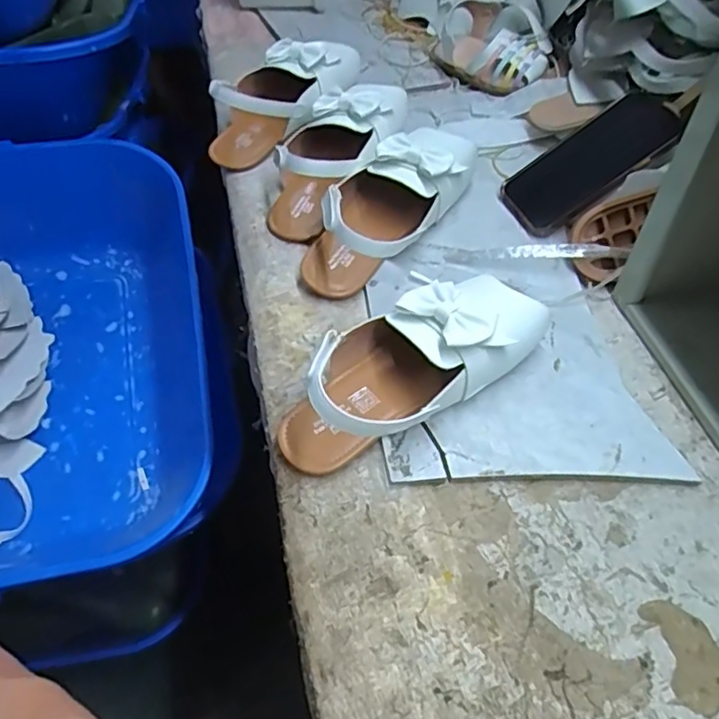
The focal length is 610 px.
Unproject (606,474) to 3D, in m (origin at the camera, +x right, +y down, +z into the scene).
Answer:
(0.164, 0.076, 0.407)

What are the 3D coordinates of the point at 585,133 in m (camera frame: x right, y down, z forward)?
(0.203, -0.203, 0.551)

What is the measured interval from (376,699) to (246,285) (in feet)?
1.08

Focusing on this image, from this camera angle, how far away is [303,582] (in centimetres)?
37.3

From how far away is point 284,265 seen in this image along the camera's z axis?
0.53 metres

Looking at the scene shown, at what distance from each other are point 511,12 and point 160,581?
86.5cm

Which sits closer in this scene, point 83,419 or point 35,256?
point 83,419

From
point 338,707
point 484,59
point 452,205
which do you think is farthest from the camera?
point 484,59

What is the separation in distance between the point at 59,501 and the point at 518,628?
24.84 inches

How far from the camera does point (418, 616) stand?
35.9 cm

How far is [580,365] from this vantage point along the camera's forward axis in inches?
18.15

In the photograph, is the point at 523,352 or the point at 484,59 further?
the point at 484,59

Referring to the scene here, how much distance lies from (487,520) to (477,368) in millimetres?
100

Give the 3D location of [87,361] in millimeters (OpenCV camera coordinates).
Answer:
(-383, 3, 863)

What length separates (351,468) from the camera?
1.354 feet

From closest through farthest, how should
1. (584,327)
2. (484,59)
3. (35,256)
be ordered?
(584,327)
(484,59)
(35,256)

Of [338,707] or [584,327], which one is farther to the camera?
[584,327]

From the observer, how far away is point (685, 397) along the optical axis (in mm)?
450

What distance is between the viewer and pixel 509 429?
0.43m

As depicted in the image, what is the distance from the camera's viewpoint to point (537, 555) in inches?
15.08

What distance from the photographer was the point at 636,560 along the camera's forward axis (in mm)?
381

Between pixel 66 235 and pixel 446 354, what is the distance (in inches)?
28.81

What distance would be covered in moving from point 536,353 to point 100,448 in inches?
23.62
